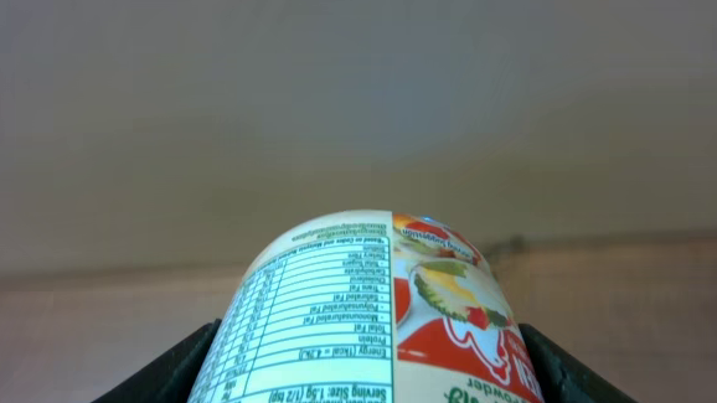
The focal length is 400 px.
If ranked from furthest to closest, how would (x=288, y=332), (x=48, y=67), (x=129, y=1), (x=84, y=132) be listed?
(x=84, y=132), (x=48, y=67), (x=129, y=1), (x=288, y=332)

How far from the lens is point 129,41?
21.0 centimetres

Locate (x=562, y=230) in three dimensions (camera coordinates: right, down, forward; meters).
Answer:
(0.177, 0.025, 0.344)

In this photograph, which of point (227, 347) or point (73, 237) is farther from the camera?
point (73, 237)

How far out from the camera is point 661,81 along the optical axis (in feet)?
0.716

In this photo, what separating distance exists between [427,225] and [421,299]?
0.023m

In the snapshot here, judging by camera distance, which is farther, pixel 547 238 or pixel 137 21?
pixel 547 238

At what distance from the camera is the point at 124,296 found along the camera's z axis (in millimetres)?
423

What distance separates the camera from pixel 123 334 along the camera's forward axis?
39.6cm

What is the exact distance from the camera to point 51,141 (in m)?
0.274

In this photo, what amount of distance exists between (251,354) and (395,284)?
27mm

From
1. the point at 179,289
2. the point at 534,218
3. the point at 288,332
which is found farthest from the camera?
the point at 179,289

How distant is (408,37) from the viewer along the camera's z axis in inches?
8.04

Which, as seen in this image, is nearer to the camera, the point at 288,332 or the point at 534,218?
the point at 288,332

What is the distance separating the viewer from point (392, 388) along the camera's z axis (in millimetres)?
57

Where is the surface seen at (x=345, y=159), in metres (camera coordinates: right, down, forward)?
(-0.009, -0.029, 0.279)

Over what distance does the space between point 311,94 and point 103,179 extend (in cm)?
18.4

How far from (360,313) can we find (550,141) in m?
0.236

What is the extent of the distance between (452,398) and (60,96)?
0.281 meters

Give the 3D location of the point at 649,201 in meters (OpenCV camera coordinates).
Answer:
(0.229, 0.000, 0.308)

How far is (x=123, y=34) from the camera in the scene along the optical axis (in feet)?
0.680

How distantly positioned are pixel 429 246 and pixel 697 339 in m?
0.347

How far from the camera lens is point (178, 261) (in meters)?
0.407
